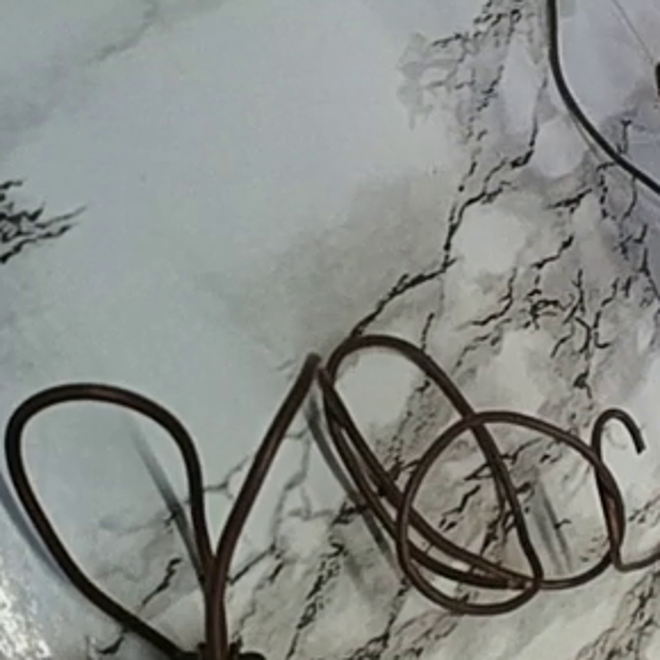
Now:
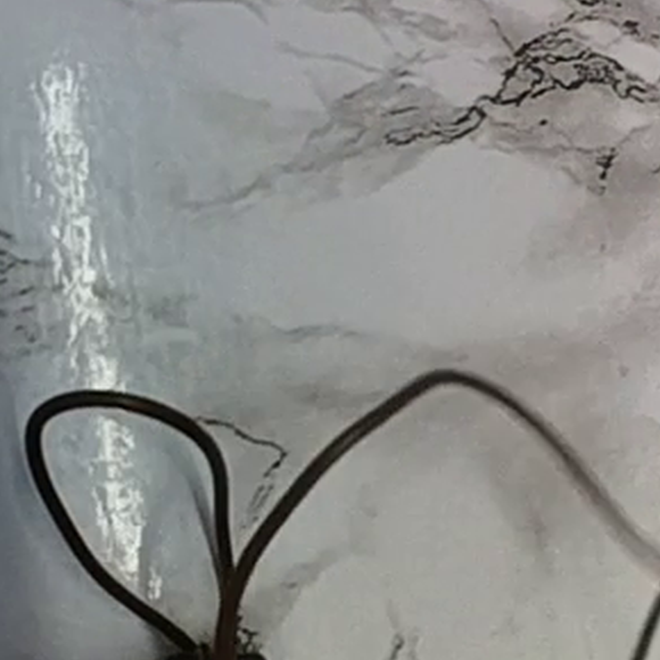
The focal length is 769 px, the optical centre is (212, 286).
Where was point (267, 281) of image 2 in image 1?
out of view
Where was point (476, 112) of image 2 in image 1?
out of view
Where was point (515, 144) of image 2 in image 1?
out of view
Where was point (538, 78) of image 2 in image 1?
out of view
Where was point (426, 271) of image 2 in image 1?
out of view
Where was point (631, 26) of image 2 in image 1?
out of view
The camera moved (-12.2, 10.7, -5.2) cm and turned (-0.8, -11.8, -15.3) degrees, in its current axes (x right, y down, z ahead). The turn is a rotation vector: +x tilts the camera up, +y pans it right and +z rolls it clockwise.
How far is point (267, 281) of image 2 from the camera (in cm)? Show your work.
In image 1: out of view, so can't triangulate
Depth ≈ 10.8 cm
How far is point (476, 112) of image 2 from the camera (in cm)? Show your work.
In image 1: out of view, so can't triangulate
Depth ≈ 12.4 cm
